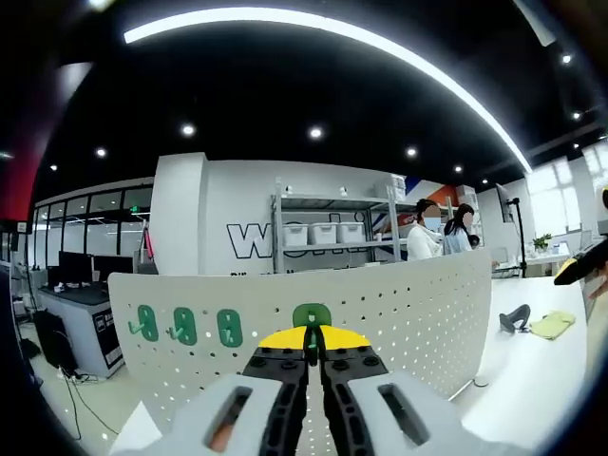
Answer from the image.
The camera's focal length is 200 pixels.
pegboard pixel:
(399,304)
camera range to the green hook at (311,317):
0.12 m
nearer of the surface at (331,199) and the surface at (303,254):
the surface at (331,199)
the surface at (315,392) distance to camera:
0.19 m
